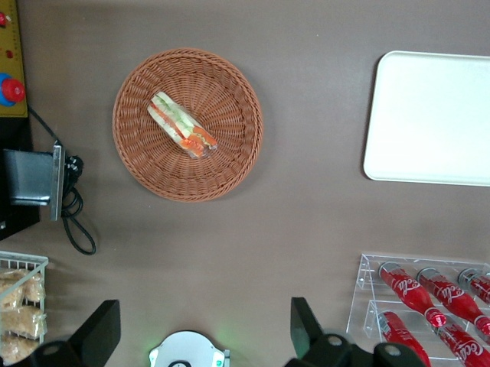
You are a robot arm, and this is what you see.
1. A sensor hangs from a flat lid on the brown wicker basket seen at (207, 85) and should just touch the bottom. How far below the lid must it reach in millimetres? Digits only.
45
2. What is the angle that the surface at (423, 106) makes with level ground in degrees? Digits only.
2
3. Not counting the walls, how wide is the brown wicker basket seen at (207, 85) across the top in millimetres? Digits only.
266
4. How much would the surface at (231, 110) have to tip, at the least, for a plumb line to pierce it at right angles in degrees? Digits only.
10
